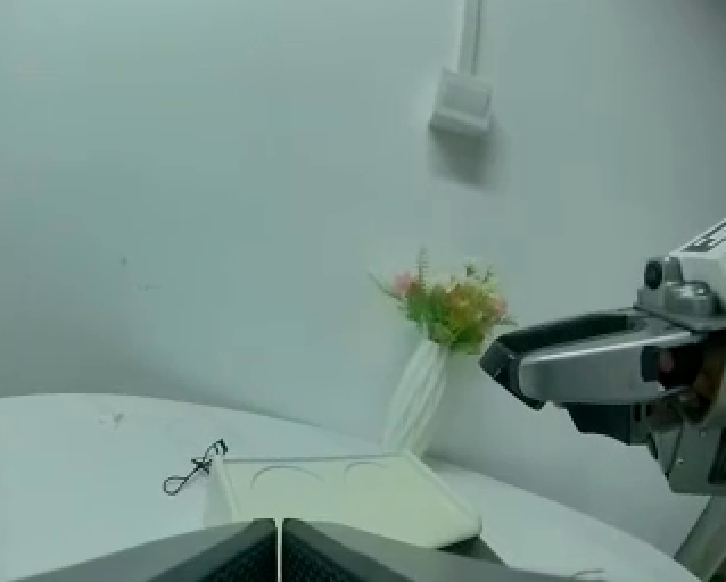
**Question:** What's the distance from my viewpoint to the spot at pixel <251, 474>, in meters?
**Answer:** The spot at pixel <251, 474> sits about 0.282 m away.

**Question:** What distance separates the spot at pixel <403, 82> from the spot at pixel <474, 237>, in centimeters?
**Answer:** The distance is about 27.4 cm.

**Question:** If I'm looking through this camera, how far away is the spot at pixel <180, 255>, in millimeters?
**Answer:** That's 531 mm.

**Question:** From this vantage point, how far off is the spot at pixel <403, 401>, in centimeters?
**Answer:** That's 48.7 cm.

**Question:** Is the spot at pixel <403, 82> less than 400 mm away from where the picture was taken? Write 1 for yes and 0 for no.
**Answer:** 0

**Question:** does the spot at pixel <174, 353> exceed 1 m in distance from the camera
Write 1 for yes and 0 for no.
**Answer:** 0

